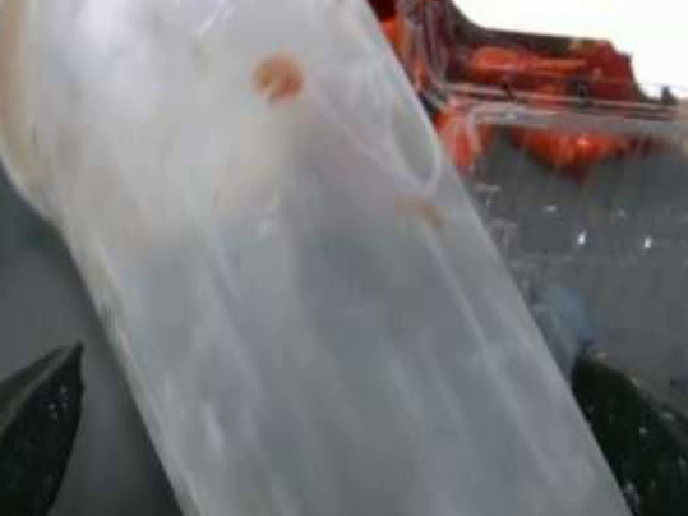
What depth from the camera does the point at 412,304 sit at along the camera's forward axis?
90 millimetres

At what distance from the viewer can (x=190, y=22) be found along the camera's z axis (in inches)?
3.96

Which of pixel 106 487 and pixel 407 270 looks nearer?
pixel 407 270

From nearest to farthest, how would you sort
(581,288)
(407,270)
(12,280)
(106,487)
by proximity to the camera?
1. (407,270)
2. (106,487)
3. (12,280)
4. (581,288)

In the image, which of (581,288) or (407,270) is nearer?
(407,270)

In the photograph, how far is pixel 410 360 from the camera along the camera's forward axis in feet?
0.286

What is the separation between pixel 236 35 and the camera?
10.1 cm

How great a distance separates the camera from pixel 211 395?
0.094 metres

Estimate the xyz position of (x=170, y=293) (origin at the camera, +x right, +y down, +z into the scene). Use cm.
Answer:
(-2.8, 0.4, 9.7)

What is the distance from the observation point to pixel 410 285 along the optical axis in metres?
0.091

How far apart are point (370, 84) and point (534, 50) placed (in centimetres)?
15.8

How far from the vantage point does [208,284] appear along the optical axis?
9.4 cm

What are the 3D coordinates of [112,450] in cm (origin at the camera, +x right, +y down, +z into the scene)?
(-5.3, 3.3, 13.4)

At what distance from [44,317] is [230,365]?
0.274 feet

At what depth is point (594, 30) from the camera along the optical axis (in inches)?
9.93

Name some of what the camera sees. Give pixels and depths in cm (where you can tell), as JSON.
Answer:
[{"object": "cup", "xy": [324, 390], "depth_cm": 8.7}, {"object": "clear plastic container", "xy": [629, 18]}]

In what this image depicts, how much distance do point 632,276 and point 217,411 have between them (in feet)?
0.564
